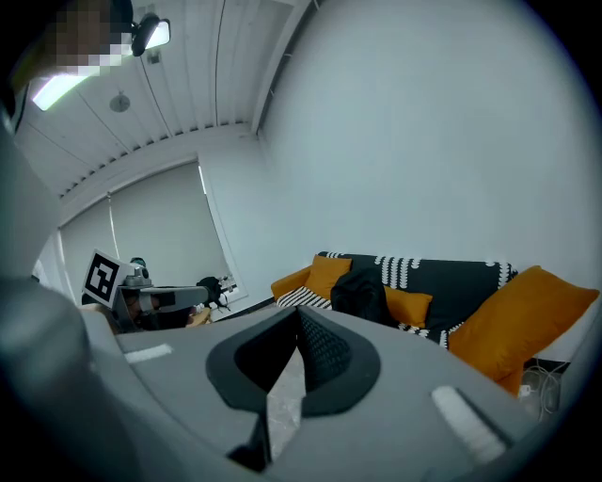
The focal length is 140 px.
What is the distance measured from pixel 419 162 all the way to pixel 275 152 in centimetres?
164.9

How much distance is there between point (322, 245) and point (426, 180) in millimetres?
1042

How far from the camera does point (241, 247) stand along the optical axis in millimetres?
1790

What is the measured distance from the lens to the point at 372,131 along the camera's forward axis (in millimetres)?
635

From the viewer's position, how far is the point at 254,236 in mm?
1851

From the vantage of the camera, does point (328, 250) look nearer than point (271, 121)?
Yes

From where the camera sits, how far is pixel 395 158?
59.4 centimetres

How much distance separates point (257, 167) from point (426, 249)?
6.868 feet

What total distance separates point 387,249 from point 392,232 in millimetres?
124

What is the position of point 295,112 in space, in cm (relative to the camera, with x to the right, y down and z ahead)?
(-2.4, -121.1, 110.6)

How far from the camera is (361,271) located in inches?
21.80

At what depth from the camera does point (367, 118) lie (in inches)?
24.31

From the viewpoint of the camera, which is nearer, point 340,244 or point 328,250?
point 340,244

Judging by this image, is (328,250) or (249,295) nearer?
(328,250)

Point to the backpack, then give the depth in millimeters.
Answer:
(357, 292), 531 millimeters

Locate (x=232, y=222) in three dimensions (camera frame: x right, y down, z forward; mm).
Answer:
(-853, -211, 1758)

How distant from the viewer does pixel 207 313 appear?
4.173ft

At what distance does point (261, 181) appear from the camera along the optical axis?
1.90 meters
